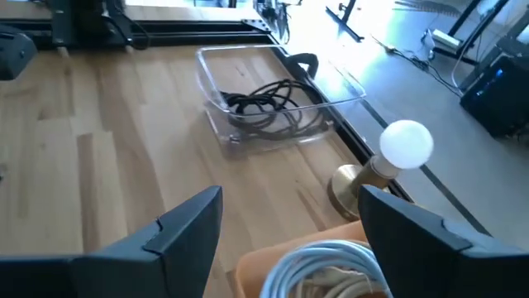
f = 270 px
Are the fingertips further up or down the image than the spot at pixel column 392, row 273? Up.
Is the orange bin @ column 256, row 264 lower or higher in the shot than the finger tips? Lower.
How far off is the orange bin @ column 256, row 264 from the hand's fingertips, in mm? About 168 millimeters.
